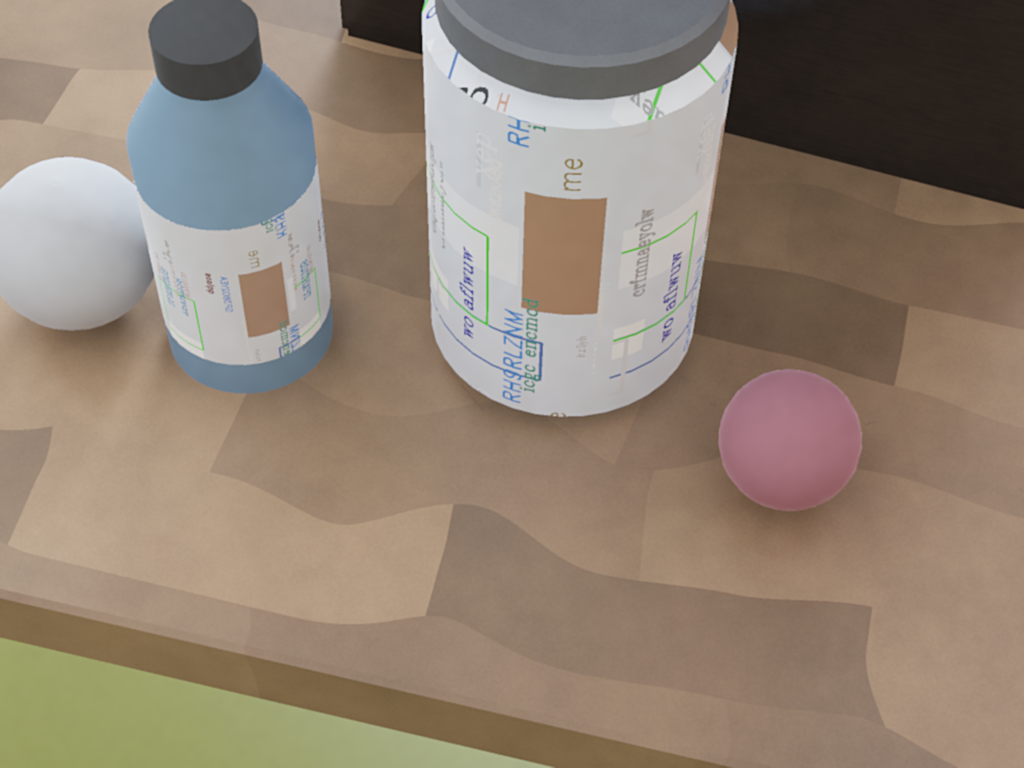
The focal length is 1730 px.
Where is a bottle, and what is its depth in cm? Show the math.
Location: (230, 202)
Endpoints: (139, 205), (318, 185)
Span in the image = √((318 - 139)² + (205 - 185)²) = 180 px
Real span ≈ 5.2 cm
Depth = focal length × real span / span in the image = 1730 × 5.2 / 180 = 50.0 cm
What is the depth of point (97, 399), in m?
0.556
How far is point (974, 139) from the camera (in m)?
0.599
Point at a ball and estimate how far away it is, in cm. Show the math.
Location: (72, 244)
Endpoints: (77, 158), (77, 329)
Span in the image = 329 - 158 = 171 px
Real span ≈ 5.4 cm
Depth = focal length × real span / span in the image = 1730 × 5.4 / 171 = 54.6 cm
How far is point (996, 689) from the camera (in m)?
0.497
